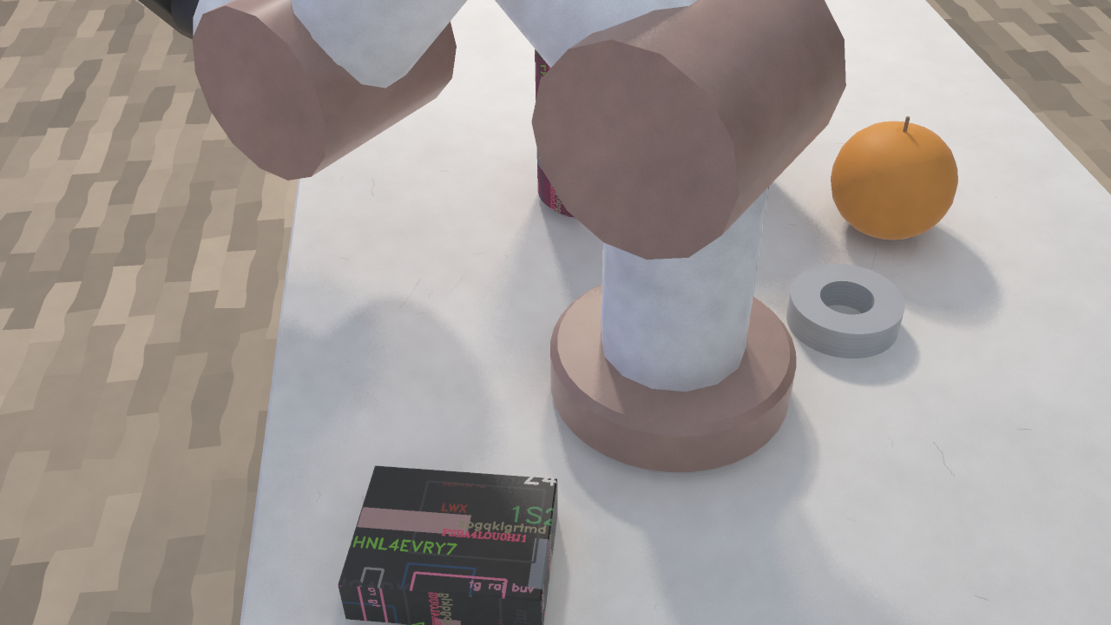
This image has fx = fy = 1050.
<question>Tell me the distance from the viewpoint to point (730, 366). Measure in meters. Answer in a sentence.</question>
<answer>From the viewpoint of this photo, point (730, 366) is 0.548 m away.</answer>
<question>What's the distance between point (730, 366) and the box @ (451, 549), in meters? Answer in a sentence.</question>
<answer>Between point (730, 366) and the box @ (451, 549), the distance is 0.175 m.</answer>
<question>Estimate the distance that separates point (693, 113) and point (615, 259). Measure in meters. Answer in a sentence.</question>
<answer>The distance from point (693, 113) to point (615, 259) is 0.116 m.</answer>
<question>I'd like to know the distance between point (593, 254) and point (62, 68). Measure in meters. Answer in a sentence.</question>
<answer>Measured in 3D, the distance from point (593, 254) to point (62, 68) is 2.087 m.</answer>
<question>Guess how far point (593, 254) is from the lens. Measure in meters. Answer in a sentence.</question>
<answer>Point (593, 254) lies at roughly 0.693 m from the camera.</answer>
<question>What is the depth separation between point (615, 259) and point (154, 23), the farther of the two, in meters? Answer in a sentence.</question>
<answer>The front-to-back separation from point (615, 259) back to point (154, 23) is 2.031 m.</answer>
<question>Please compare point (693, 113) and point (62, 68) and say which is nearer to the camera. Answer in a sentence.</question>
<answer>Between point (693, 113) and point (62, 68), the one that comes first in depth is point (693, 113).</answer>
